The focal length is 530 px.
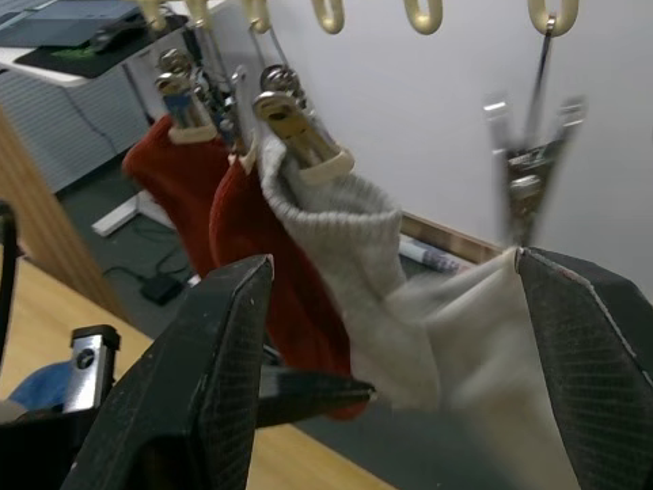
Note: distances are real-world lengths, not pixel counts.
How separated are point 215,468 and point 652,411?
5.3 cm

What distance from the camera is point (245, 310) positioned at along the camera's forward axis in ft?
0.272

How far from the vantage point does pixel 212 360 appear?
0.069 metres

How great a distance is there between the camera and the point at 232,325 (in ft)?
0.252

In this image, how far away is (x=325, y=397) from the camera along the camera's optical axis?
0.167 m

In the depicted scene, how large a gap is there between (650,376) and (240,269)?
0.064 meters

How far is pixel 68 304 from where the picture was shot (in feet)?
1.440

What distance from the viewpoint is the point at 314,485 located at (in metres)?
0.300

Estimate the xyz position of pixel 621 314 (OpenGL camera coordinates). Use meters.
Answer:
(0.041, -0.010, -0.071)

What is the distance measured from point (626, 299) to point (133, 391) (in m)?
0.068

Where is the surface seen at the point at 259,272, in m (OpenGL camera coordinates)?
(-0.012, -0.005, -0.094)

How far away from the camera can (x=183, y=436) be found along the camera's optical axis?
61mm

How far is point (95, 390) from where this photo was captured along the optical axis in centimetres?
15.9

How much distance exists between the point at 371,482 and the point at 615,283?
9.71 inches

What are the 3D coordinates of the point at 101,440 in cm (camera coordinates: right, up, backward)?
(-2.6, -2.3, -6.3)

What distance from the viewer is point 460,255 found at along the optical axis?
3.912ft
